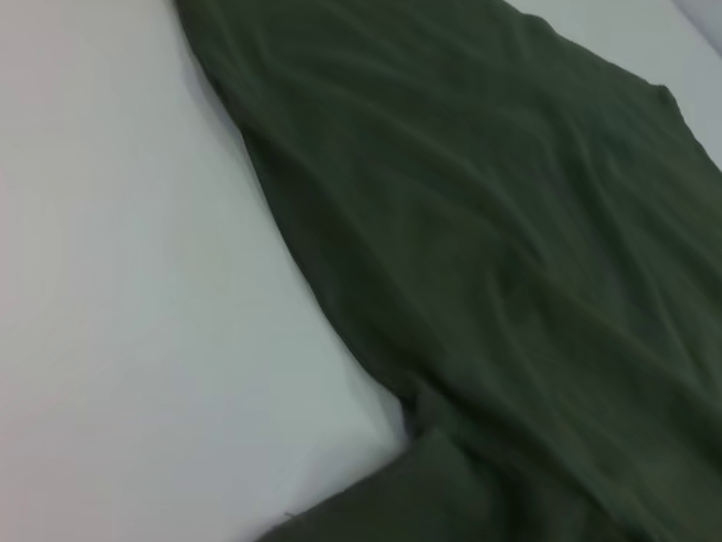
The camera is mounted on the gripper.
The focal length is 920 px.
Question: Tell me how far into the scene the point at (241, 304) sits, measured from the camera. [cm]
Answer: 28.3 centimeters

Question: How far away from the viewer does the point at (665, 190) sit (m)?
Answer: 0.620 meters

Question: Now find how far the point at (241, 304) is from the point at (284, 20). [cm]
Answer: 20.6 centimeters

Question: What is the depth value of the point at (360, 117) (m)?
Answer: 0.417 meters

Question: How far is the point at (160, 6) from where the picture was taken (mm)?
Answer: 382 millimeters

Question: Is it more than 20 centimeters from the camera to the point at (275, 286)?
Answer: Yep

